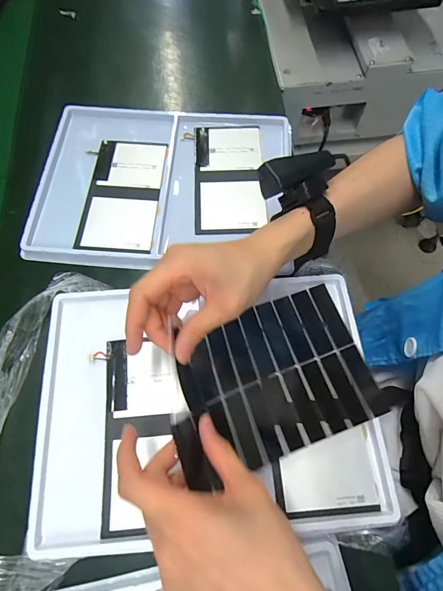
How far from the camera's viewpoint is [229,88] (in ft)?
2.147

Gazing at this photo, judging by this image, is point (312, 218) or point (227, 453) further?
point (312, 218)

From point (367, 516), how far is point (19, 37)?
889mm

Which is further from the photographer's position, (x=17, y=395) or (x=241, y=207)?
(x=241, y=207)

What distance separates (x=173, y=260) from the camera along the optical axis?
267mm

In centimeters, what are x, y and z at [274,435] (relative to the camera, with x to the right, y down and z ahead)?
(5.0, 13.3, 32.3)

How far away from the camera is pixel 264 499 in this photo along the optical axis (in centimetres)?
22.4

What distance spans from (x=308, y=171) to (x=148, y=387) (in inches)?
10.22

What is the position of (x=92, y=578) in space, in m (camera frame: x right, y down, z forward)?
(-0.110, 0.240, 0.289)

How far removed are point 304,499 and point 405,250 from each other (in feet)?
3.153

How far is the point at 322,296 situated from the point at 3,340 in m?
0.332

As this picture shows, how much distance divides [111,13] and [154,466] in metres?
0.766

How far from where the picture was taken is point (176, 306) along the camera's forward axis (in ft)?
1.040

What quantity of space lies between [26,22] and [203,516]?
0.823 meters

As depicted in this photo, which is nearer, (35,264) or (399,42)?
(35,264)

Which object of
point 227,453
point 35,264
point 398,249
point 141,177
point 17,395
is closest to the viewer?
point 227,453

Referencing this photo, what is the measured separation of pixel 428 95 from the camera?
351 mm

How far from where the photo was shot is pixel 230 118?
493mm

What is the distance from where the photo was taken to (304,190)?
0.308 metres

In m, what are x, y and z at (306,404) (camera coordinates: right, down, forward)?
(0.084, 0.107, 0.335)

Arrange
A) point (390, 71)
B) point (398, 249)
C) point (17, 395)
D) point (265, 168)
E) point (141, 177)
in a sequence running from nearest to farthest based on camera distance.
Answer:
1. point (265, 168)
2. point (17, 395)
3. point (141, 177)
4. point (390, 71)
5. point (398, 249)

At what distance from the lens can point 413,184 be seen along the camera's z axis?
1.127 feet

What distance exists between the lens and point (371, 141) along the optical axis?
2.344 feet
